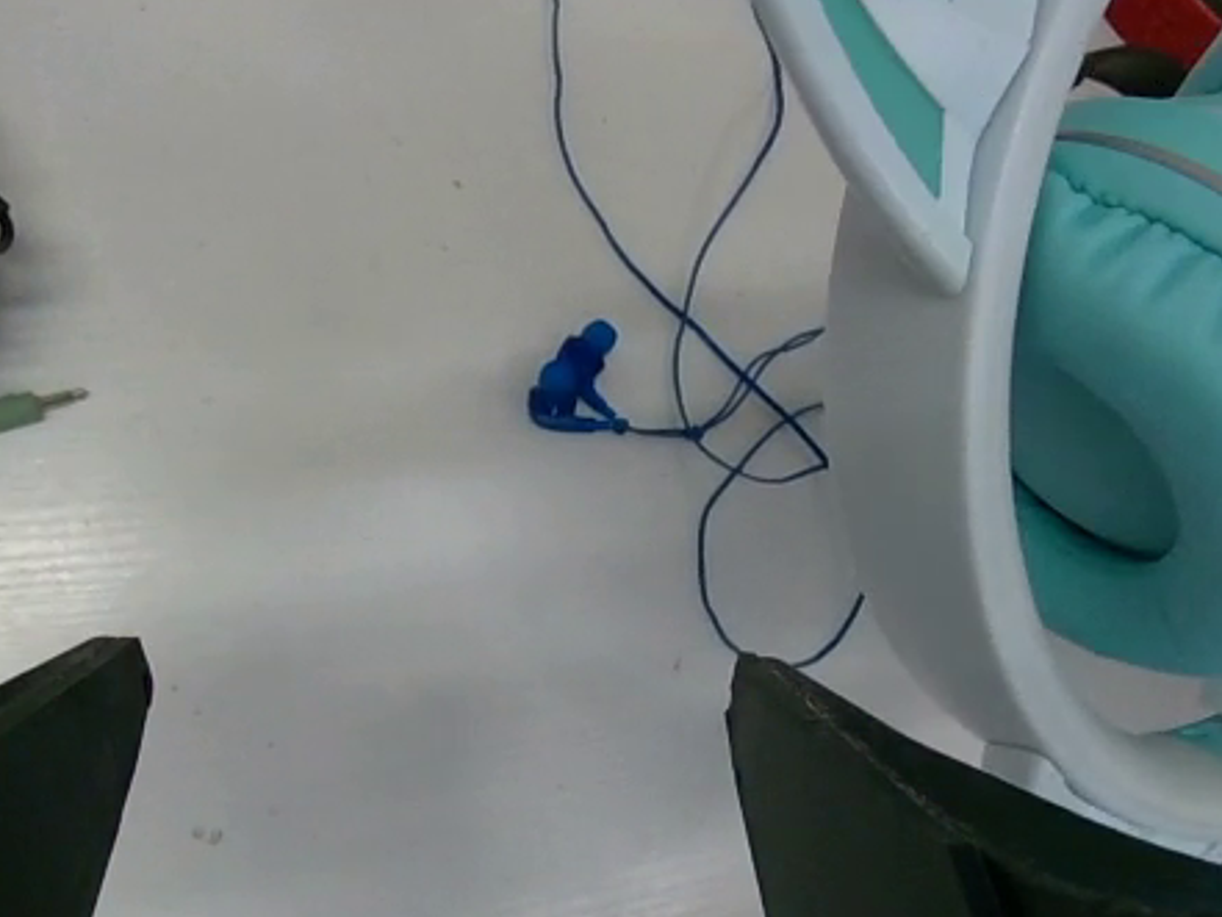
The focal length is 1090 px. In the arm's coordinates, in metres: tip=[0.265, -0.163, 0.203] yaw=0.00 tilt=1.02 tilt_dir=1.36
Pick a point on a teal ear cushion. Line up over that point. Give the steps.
Teal ear cushion: at (1184, 414)
Going straight down, the gripper lands at: (249, 665)
Error right in the picture ≈ 0.074 m
Error up in the picture ≈ 0.031 m
Picture right, in the arm's axes = (cos(yaw), sin(yaw)) = (cos(0.00), sin(0.00)) = (1.000, 0.000)
Picture up, in the arm's axes = (-sin(yaw), cos(yaw)) = (0.000, 1.000)
Move = error right * picture right + error up * picture up = 0.074 * (1.000, 0.000) + 0.031 * (0.000, 1.000) = (0.074, 0.031) m
New position = tip + move = (0.265, -0.163) + (0.074, 0.031) = (0.339, -0.132) m
Distance to move = sqrt(0.074^2 + 0.031^2) = 0.080 m
Already lined up (within 0.02 m)? 0.080 >= 0.02, so no
